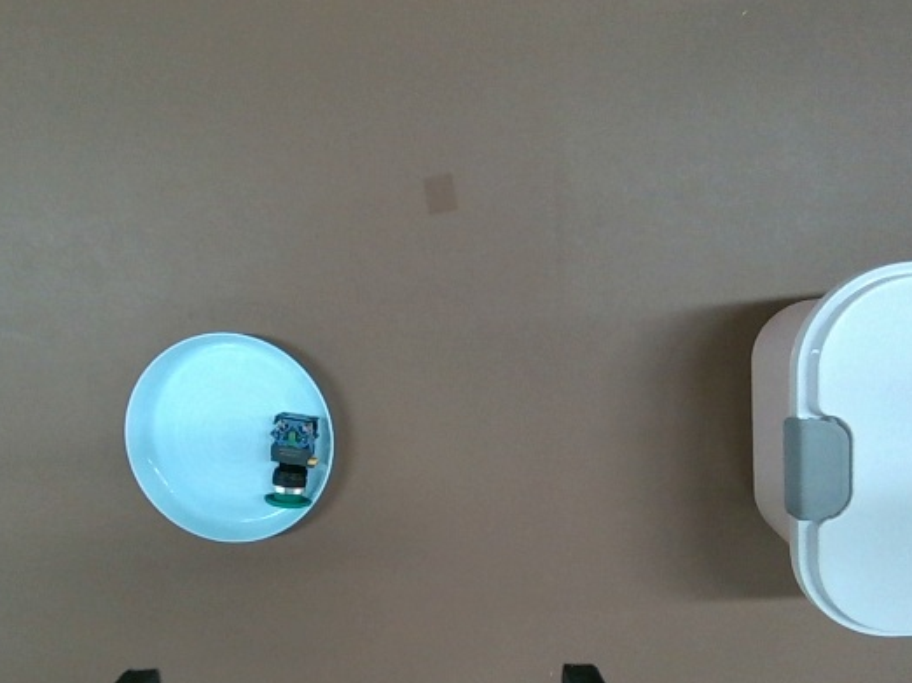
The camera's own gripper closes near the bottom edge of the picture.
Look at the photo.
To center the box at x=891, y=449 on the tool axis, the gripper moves 0.309 m to the right and 0.024 m up.
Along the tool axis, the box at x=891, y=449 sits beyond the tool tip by 0.255 m.
